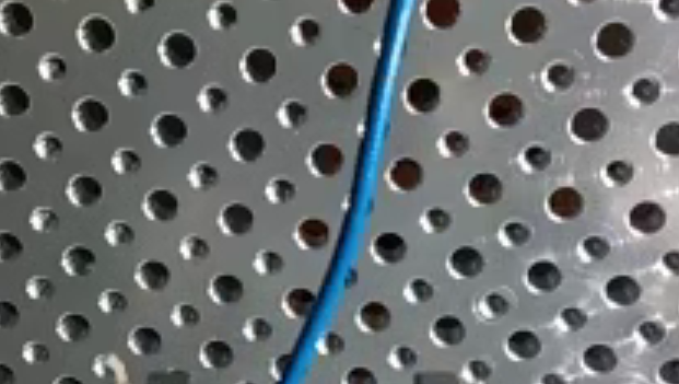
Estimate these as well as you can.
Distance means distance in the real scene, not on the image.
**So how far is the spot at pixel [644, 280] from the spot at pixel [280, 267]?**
Looks like 9.3 centimetres.

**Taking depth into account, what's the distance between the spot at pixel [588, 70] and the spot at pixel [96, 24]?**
I'd say 11.8 centimetres.

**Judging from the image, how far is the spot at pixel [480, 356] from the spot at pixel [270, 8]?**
About 10.6 centimetres apart.

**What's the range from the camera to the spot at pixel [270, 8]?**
Depth: 23.8 centimetres.

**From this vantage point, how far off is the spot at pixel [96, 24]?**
Maybe 24.4 centimetres.

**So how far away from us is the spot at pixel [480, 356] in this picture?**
The depth is 26.3 centimetres.

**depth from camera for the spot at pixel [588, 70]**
The camera is 23.9 centimetres from the spot at pixel [588, 70].

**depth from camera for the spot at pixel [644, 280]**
Maybe 25.5 centimetres.

